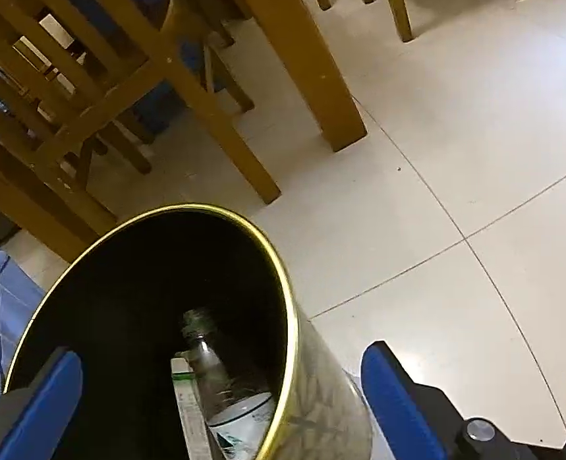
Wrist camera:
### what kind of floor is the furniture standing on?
it's standing on a pale, shiny tiled floor.

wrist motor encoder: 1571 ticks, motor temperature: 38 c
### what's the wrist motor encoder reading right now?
the wrist motor encoder reads 1571 ticks.

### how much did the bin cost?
i can't tell the price of the bin from a photo.

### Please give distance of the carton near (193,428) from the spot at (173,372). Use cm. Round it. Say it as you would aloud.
Six centimetres.

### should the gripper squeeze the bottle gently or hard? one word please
gently

